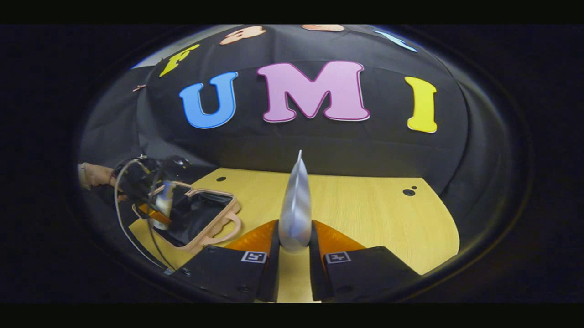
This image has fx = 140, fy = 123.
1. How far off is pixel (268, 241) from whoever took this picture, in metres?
~0.098 m
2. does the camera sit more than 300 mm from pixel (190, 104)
Yes
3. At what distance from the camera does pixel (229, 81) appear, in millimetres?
~375 mm
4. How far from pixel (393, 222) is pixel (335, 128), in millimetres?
~427 mm
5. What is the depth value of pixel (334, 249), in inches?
~3.3 in
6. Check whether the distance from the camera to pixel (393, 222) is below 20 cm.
No
